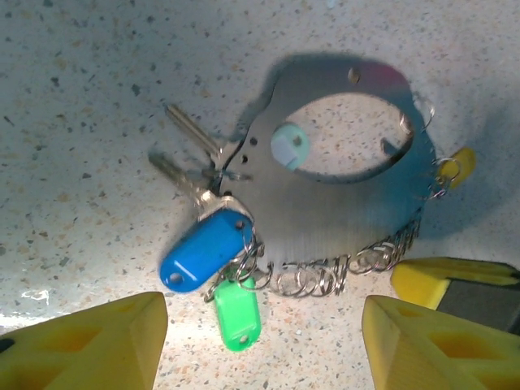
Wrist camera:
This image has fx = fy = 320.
If the yellow tag located at column 455, row 165 were turned to face toward the pale mint tag located at column 288, row 145, which way would it face in the image, right or left?
Left.

To make the pale mint tag located at column 288, row 145 bump the yellow tag located at column 455, row 165 by a sideways shove, should the shove go rightward or leftward, as the camera sees it?
Rightward.

